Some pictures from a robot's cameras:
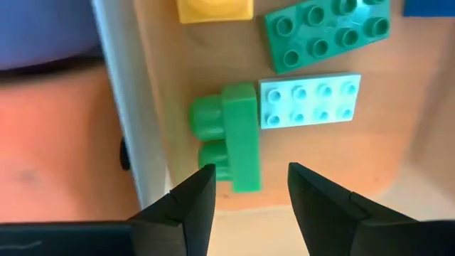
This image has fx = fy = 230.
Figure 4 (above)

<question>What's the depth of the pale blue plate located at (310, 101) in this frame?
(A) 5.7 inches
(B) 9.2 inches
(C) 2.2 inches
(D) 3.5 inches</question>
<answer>A</answer>
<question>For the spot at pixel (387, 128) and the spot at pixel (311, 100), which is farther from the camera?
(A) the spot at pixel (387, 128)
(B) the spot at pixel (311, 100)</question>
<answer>A</answer>
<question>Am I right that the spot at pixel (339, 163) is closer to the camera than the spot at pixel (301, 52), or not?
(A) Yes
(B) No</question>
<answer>B</answer>
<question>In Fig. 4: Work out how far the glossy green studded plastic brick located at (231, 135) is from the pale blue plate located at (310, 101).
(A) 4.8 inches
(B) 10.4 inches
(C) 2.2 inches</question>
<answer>C</answer>
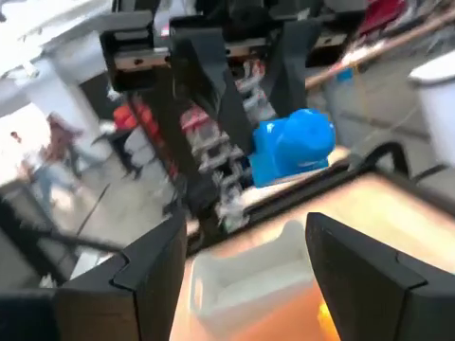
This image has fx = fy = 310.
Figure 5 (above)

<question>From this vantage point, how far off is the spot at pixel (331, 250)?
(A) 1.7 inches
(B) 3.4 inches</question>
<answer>B</answer>
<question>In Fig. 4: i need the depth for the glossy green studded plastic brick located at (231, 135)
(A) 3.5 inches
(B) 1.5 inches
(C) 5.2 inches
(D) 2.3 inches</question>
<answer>C</answer>
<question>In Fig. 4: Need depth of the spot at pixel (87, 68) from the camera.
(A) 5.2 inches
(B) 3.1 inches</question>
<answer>A</answer>
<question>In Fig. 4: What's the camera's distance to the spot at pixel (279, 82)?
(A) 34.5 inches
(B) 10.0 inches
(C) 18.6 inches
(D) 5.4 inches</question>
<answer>D</answer>
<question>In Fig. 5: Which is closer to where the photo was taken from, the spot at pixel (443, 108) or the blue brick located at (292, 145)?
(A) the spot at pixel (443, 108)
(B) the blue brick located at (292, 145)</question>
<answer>B</answer>
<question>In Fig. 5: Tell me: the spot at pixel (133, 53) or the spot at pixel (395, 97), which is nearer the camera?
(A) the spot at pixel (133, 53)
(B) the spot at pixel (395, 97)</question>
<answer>A</answer>
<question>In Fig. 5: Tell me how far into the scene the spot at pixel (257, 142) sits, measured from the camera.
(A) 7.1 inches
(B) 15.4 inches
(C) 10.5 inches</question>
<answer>A</answer>
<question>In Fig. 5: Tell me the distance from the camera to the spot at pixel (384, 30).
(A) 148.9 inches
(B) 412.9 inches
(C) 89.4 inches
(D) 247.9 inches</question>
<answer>C</answer>
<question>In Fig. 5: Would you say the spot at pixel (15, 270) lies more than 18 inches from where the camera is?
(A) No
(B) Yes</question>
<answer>B</answer>
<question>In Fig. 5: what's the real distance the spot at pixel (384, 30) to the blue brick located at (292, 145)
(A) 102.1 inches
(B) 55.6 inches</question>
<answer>A</answer>
